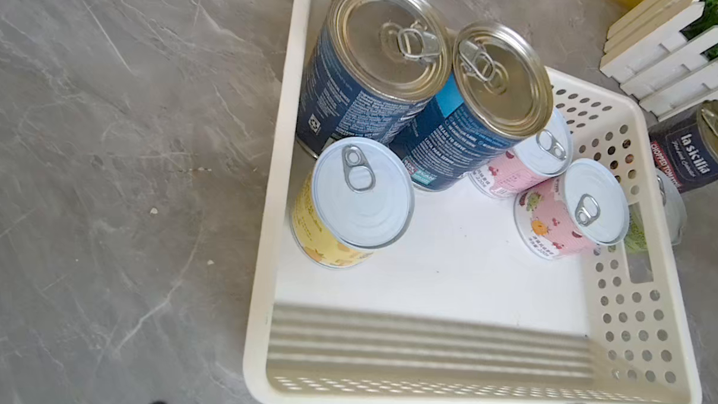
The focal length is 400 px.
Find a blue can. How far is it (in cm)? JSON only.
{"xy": [376, 69], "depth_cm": 24.2}
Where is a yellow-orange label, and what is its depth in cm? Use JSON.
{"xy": [329, 252], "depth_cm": 27.6}
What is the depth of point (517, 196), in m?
0.397
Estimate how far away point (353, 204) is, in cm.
26.3
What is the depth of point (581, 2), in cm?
55.8
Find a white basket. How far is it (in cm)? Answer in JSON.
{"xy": [455, 324], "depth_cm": 33.4}
